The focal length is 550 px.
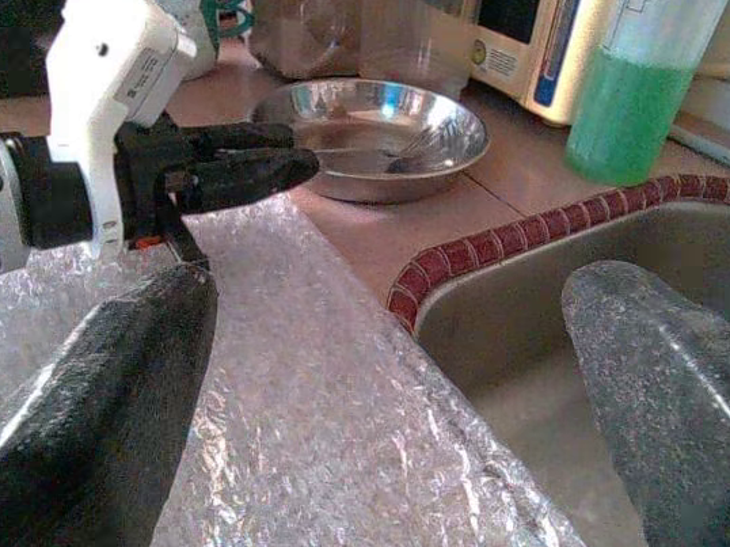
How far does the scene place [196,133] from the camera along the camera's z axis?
258 mm

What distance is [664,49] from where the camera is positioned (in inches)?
12.44

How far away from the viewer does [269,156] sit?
263 millimetres

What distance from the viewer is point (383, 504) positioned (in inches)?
6.61

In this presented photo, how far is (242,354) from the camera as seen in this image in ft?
0.698

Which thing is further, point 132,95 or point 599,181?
point 599,181

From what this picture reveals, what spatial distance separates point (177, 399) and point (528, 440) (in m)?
0.353

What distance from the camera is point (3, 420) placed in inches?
2.27

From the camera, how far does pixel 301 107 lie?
38.9 cm

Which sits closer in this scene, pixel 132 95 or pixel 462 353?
pixel 132 95

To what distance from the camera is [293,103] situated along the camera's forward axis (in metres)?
0.386

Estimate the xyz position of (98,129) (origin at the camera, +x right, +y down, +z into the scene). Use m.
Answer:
(-0.099, -0.054, 0.199)

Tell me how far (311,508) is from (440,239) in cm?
18.0

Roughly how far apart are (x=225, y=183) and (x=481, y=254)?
0.481ft

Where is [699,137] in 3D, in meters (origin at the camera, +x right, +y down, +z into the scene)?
(0.260, -0.105, 0.422)

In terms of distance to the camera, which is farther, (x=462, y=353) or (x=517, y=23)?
(x=517, y=23)

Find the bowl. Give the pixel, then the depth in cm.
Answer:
[342,186], 31.8 cm

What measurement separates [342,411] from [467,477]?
0.047 metres
